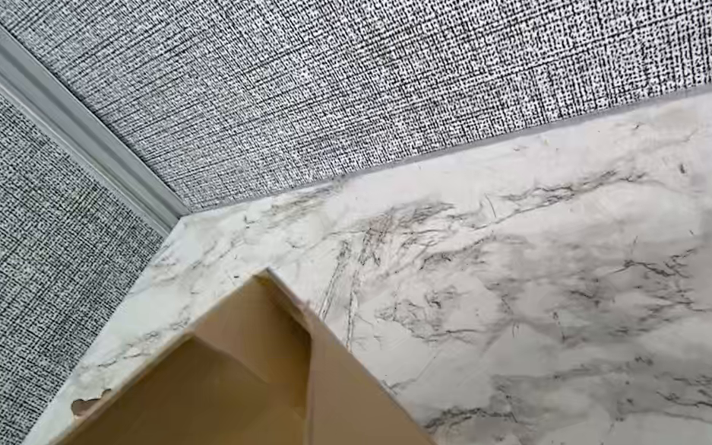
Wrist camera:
closest to lens, point <535, 9> or point <99, 247>: point <535, 9>
point <46, 264> to point <99, 247> straight line: 6.1 cm
depth of point <202, 178>: 70.9 cm
point <281, 270> → point <535, 9> length: 29.4 cm
farther from viewpoint point <160, 267> vs point <281, 270>: point <160, 267>
point <46, 264> depth from viewpoint: 66.8 cm
